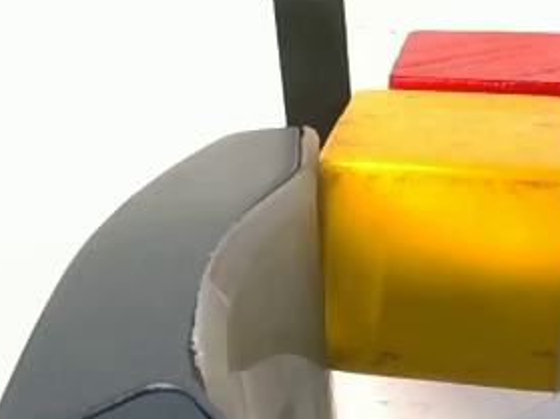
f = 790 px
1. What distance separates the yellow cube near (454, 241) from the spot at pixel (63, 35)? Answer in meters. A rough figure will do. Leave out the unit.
0.14
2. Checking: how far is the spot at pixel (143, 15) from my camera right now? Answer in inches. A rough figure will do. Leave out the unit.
8
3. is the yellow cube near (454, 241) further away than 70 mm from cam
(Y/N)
Y
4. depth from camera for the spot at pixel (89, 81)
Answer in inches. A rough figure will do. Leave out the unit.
9
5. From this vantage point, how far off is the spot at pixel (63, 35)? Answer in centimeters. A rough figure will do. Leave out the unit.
21
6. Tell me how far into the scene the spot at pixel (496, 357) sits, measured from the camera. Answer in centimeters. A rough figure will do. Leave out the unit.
11
